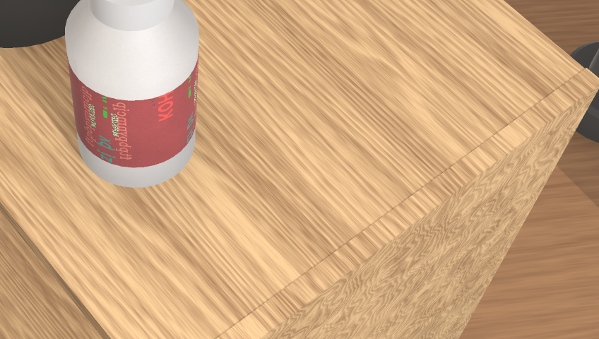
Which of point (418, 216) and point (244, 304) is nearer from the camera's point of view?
point (244, 304)

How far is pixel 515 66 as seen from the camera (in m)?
0.482

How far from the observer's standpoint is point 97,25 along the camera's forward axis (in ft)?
1.184

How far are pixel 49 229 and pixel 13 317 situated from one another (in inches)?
12.68

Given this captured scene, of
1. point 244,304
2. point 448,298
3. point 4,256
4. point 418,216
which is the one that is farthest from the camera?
point 4,256

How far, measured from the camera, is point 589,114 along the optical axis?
0.833 metres

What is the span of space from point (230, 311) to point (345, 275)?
0.048 metres

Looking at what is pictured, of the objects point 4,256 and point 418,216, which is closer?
point 418,216

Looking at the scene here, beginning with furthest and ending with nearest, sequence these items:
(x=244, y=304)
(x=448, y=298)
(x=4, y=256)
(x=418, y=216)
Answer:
(x=4, y=256)
(x=448, y=298)
(x=418, y=216)
(x=244, y=304)

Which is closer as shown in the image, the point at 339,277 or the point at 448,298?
the point at 339,277

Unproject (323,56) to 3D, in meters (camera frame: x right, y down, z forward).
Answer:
(0.011, -0.051, 0.473)

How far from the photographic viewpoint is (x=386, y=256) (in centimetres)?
43.6

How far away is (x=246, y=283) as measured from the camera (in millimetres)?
405

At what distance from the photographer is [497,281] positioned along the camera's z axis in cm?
77.4

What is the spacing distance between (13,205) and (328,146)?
13.3cm

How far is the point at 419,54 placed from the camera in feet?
1.574

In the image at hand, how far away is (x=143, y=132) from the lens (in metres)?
0.392

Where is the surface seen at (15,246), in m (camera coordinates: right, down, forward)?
(-0.202, 0.055, 0.736)

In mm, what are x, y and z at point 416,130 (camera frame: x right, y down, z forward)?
(51, -17, 455)

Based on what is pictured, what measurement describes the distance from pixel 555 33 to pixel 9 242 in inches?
19.68

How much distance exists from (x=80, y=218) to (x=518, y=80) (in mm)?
208

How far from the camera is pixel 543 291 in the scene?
0.773 m

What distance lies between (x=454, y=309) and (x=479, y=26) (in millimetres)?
206
